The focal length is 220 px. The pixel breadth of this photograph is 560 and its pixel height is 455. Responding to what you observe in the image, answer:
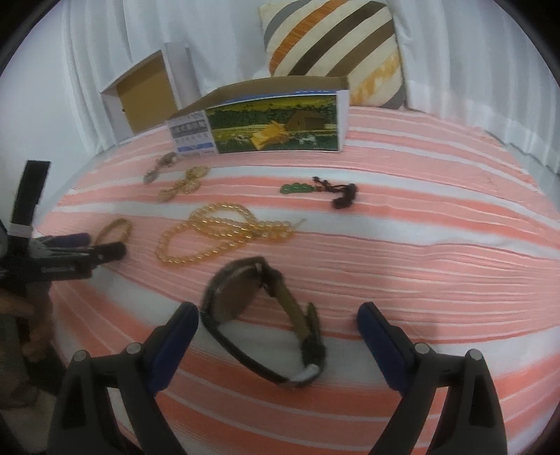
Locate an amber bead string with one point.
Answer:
(220, 234)

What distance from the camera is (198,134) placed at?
289 mm

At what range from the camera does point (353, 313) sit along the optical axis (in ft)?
0.382

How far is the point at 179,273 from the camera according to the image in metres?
0.156

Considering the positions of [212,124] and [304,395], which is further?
[212,124]

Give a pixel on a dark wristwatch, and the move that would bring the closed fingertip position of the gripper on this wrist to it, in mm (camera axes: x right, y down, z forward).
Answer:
[259, 315], offset (-12, 8, -5)

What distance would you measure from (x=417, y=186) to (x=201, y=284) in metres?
0.233

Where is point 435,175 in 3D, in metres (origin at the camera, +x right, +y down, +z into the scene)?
(0.199, -0.083, 0.206)

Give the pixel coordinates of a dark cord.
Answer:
(322, 190)

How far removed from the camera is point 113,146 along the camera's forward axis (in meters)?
0.783

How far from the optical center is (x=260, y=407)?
0.085 meters

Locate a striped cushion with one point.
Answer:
(335, 46)

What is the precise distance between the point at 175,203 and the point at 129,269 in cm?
9.9

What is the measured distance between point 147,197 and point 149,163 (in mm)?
171

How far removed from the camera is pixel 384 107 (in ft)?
1.472

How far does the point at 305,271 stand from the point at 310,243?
0.087ft

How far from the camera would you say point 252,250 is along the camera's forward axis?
16.2 centimetres

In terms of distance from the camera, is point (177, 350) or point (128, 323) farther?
point (128, 323)

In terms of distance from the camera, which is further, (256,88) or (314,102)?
(256,88)

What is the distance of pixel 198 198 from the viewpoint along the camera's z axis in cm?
22.9

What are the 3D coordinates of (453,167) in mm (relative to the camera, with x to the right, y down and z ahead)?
(255, -107, 218)
